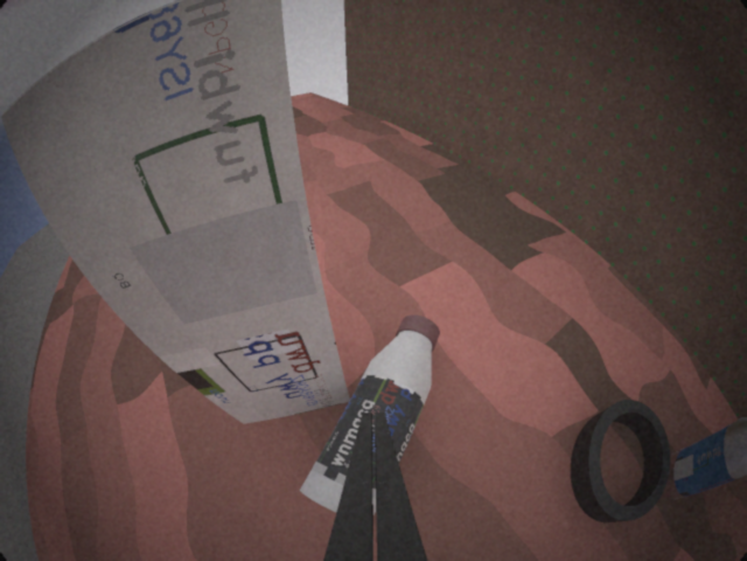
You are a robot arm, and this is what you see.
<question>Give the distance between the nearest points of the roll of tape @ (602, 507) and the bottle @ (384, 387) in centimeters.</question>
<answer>13 cm.</answer>
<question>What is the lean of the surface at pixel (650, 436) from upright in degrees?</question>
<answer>0 degrees.</answer>
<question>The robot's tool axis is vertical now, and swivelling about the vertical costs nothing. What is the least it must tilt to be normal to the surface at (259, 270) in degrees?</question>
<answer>90 degrees.</answer>
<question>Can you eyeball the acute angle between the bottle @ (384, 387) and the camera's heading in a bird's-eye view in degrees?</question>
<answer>25 degrees.</answer>
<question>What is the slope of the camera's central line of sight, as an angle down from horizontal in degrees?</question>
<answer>47 degrees.</answer>
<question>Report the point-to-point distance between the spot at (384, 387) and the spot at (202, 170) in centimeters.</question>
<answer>14 cm.</answer>
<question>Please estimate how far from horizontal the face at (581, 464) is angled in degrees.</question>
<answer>90 degrees.</answer>
